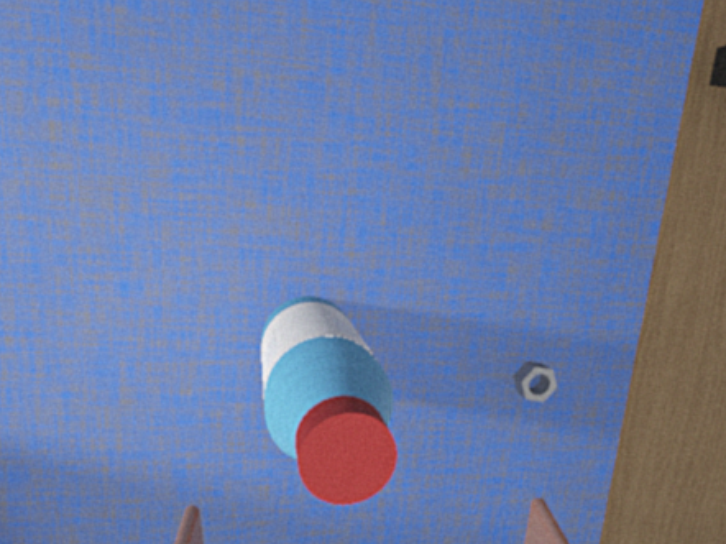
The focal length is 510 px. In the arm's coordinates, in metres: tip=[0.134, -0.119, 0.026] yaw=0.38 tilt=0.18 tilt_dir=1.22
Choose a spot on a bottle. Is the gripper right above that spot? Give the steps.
Bottle: at (327, 401)
Spot straight below the gripper: (339, 448)
Offset right in the image: about -0.001 m
Offset up in the image: about 0.010 m
Image right, in the arm's axes = (cos(yaw), sin(yaw)) = (cos(0.38), sin(0.38)) = (0.929, 0.371)
Image up, in the arm's axes = (-sin(yaw), cos(yaw)) = (-0.371, 0.929)
Move = offset right * image right + offset up * image up = -0.001 * (0.929, 0.371) + 0.010 * (-0.371, 0.929) = (-0.005, 0.009) m
Goal = tip + move = (0.134, -0.119) + (-0.005, 0.009) = (0.129, -0.110) m
Distance to move = sqrt((-0.005)^2 + 0.009^2) = 0.010 m
Lined up (within 0.02 m)? 0.010 < 0.02, so yes
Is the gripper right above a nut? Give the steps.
Nut: at (541, 387)
Spot straight below the gripper: (339, 448)
Offset right in the image: about 0.136 m
Offset up in the image: about -0.037 m (measured in the arm's xy plane; from this camera angle, the point appears above the landing spot)
Image right, in the arm's axes = (cos(yaw), sin(yaw)) = (cos(0.38), sin(0.38)) = (0.929, 0.371)
Image up, in the arm's axes = (-sin(yaw), cos(yaw)) = (-0.371, 0.929)
Move = offset right * image right + offset up * image up = 0.136 * (0.929, 0.371) + (-0.037) * (-0.371, 0.929) = (0.140, 0.016) m
Goal = tip + move = (0.134, -0.119) + (0.140, 0.016) = (0.274, -0.103) m
Distance to move = sqrt(0.140^2 + 0.016^2) = 0.141 m
Lined up (within 0.02 m)? 0.141 >= 0.02, so no
